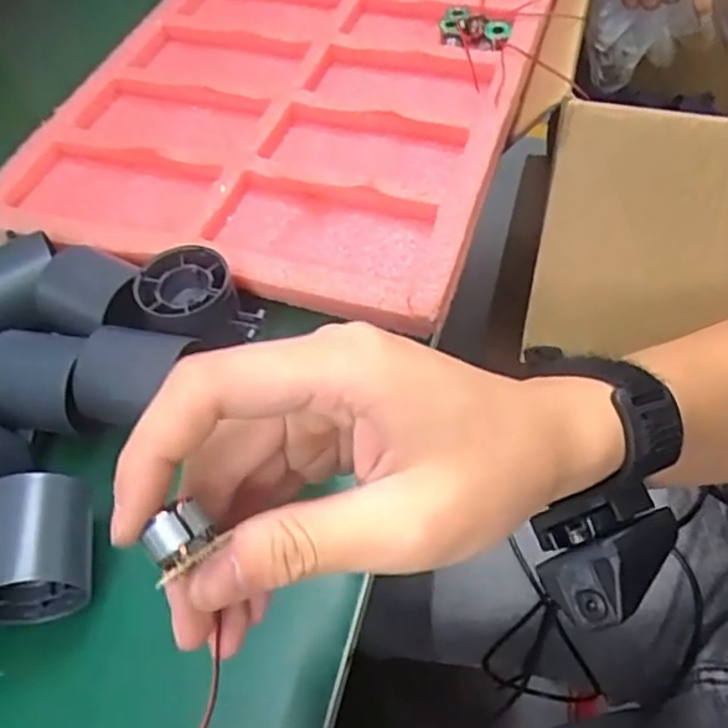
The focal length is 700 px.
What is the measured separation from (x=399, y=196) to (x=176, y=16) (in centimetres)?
32.6

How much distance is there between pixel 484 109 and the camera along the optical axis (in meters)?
0.509

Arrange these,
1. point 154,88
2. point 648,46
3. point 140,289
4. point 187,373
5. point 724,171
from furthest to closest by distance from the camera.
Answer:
point 648,46
point 154,88
point 724,171
point 140,289
point 187,373

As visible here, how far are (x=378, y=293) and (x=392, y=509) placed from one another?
22.8 cm

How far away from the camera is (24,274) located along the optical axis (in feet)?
1.409

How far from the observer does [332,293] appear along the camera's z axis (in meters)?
0.414

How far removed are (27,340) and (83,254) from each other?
6.9 cm

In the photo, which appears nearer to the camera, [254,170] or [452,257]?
[452,257]

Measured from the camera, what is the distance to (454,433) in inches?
7.84

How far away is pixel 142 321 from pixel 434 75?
31.4cm

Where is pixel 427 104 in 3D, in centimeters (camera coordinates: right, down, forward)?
(4.8, -19.7, 52.4)

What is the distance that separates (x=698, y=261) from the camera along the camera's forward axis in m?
0.502

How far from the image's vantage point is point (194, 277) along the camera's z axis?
42.1 centimetres

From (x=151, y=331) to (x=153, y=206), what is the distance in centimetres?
13.4

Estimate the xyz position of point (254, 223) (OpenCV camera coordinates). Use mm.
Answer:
(-73, -94, 472)

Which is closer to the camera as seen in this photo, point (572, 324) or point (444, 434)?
point (444, 434)

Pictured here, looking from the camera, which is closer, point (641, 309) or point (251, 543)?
point (251, 543)

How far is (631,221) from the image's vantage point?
1.617 ft

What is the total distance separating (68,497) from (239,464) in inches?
7.16

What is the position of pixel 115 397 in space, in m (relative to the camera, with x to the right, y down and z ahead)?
(-0.134, 0.018, 0.386)

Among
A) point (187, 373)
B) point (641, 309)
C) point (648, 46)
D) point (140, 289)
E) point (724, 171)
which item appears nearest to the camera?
point (187, 373)

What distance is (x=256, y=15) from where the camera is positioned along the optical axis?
0.629 metres

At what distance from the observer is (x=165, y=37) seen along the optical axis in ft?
2.084
